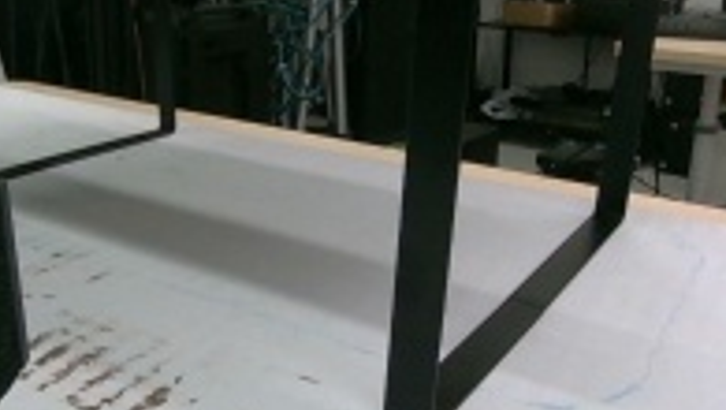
From the camera's point of view, is the spot at (x=444, y=139) or the spot at (x=147, y=136) farther away?
a: the spot at (x=147, y=136)
b: the spot at (x=444, y=139)
a: the spot at (x=147, y=136)
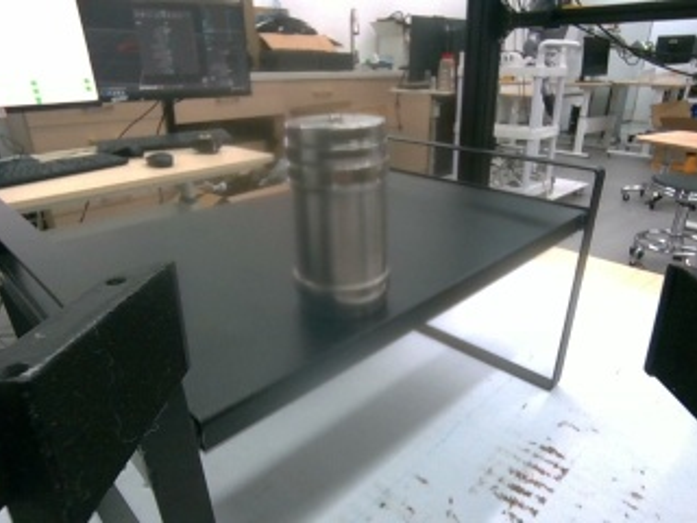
From the camera's point of view, is the spot at (x=667, y=369) or the spot at (x=258, y=402) farther away?
a: the spot at (x=667, y=369)
b: the spot at (x=258, y=402)
b: the spot at (x=258, y=402)
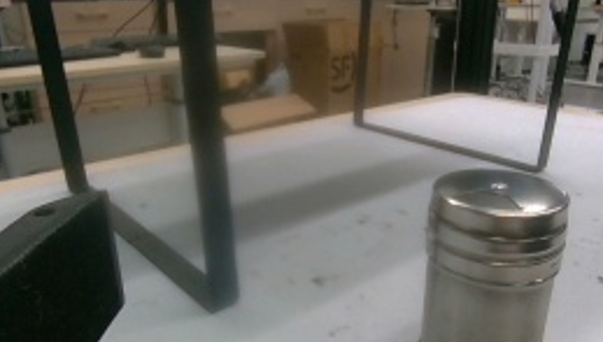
From the camera's point of view, is the spot at (x=201, y=17) or the spot at (x=322, y=145) farther away?
a: the spot at (x=201, y=17)
b: the spot at (x=322, y=145)
b: the spot at (x=322, y=145)
